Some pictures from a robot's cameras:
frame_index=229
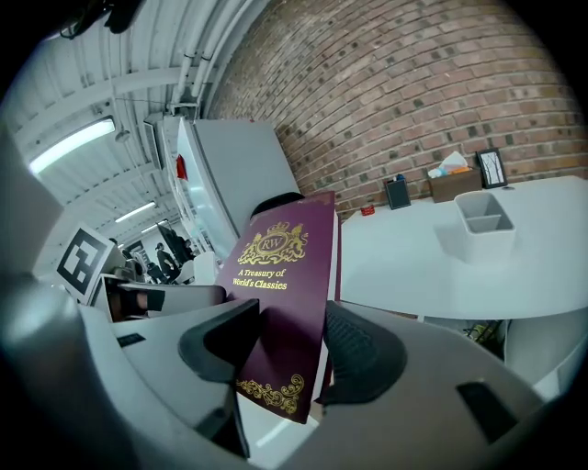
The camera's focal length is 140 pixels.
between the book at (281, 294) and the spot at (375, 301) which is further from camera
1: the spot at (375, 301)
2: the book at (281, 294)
1
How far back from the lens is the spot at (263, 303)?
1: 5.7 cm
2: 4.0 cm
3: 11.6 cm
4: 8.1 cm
3
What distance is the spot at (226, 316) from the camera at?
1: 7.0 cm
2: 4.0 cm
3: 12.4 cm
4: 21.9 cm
1
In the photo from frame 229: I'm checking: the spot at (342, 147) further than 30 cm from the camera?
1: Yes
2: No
1
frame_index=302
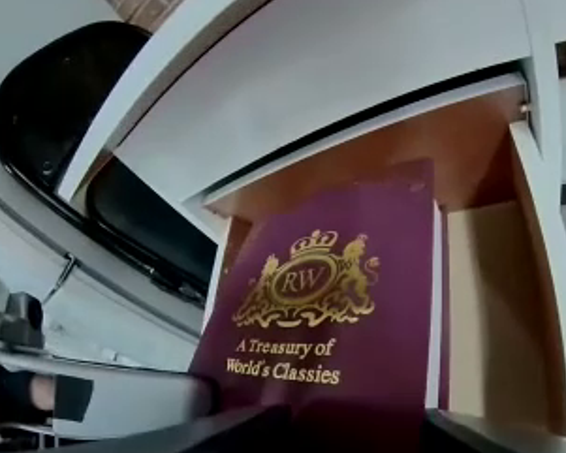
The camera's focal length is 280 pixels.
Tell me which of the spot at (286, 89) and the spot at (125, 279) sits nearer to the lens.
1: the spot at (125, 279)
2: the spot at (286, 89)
2
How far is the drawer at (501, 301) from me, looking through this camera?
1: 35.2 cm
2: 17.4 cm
2
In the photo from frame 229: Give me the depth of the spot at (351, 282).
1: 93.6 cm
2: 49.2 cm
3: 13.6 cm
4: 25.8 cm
4
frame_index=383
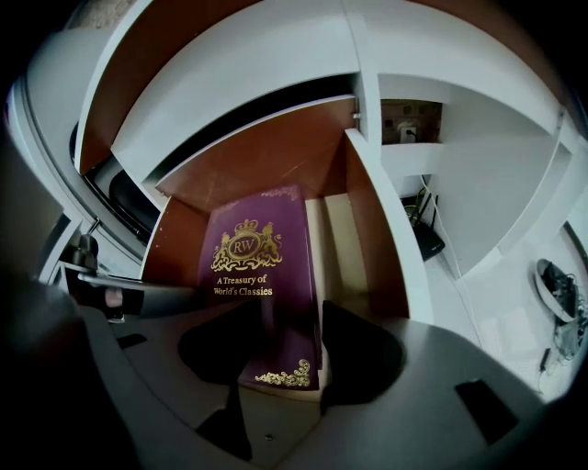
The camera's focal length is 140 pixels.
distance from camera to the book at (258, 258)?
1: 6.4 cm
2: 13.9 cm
2
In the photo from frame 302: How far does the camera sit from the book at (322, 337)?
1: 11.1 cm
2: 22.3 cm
1
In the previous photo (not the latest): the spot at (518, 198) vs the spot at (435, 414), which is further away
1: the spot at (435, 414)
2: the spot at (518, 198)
2
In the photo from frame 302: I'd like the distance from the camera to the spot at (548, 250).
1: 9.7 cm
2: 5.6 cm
1
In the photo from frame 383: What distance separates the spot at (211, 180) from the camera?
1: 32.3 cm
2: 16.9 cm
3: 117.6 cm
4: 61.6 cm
2
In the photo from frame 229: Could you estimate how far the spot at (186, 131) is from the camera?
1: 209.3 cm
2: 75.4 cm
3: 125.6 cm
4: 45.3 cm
4
